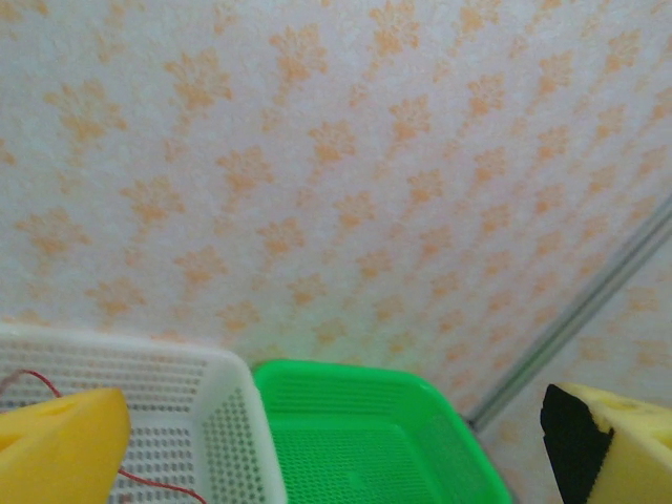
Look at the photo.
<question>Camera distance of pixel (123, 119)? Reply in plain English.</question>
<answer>By my estimate, pixel (123, 119) is 35.2 cm from the camera.</answer>
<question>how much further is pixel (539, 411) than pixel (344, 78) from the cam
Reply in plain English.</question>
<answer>The depth of pixel (539, 411) minus the depth of pixel (344, 78) comes out to 42.6 cm.</answer>
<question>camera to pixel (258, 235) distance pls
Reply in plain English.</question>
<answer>From where the picture was taken, pixel (258, 235) is about 46.6 cm away.</answer>
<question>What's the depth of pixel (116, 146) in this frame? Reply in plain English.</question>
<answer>Pixel (116, 146) sits 36.2 cm from the camera.</answer>
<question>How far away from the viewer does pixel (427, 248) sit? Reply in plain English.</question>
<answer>In camera coordinates, pixel (427, 248) has a depth of 57.4 cm.</answer>
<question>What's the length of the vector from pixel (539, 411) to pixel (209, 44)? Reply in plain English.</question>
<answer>Pixel (539, 411) and pixel (209, 44) are 86.4 cm apart.</answer>
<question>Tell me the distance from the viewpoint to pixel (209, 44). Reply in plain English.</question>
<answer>The camera is separated from pixel (209, 44) by 34.3 cm.</answer>
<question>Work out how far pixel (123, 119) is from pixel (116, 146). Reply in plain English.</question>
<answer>A string stretched from pixel (123, 119) to pixel (116, 146) would measure 2.6 cm.</answer>
